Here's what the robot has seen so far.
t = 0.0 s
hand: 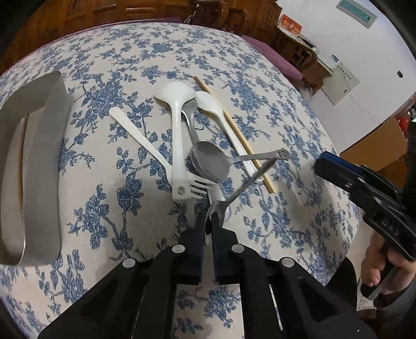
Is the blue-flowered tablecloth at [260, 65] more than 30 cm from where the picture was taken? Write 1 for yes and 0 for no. 1
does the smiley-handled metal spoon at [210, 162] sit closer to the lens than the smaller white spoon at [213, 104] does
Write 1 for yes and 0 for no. 1
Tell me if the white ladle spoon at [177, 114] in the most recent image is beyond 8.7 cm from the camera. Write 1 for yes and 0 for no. 1
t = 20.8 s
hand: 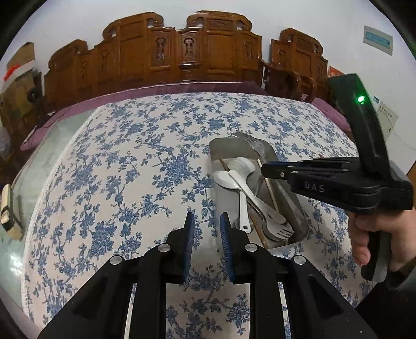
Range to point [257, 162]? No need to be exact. Around 33 cm
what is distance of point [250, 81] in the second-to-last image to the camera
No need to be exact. Around 28 cm
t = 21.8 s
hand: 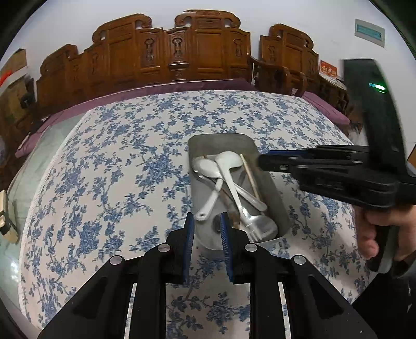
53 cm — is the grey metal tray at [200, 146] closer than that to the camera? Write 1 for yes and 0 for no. 1
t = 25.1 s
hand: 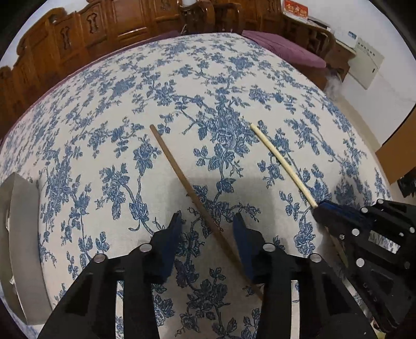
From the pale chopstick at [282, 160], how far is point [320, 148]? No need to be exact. Around 7 cm
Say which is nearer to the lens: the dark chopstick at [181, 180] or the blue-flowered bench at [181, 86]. The dark chopstick
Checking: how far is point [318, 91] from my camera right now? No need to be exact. Around 23 cm
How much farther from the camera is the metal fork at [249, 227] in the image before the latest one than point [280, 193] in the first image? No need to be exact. 3 cm
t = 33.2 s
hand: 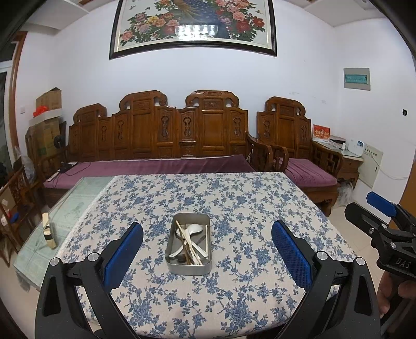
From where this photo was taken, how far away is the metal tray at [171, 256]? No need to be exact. Around 40 cm
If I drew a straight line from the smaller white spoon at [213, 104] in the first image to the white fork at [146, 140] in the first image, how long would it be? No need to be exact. Around 10 cm
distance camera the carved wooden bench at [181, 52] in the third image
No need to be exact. Around 95 cm
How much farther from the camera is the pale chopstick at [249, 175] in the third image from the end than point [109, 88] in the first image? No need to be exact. 13 cm
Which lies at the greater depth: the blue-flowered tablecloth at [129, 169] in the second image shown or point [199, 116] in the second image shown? Point [199, 116] in the second image shown
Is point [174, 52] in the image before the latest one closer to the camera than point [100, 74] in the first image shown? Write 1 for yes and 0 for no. 0
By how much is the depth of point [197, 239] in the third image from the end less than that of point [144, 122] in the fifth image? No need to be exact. 124 cm
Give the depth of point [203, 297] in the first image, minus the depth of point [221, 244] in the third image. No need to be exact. -10 cm
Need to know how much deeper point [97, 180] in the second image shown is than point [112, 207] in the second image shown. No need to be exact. Around 4 cm
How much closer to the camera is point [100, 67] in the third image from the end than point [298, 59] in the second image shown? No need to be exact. 15 cm
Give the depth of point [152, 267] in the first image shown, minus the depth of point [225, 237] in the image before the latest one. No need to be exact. -6 cm
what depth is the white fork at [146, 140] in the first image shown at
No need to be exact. Around 15 cm
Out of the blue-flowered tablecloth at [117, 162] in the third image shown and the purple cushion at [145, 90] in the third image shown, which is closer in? The blue-flowered tablecloth
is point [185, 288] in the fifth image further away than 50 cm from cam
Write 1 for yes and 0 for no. 0
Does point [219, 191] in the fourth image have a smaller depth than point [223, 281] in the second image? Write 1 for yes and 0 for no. 1
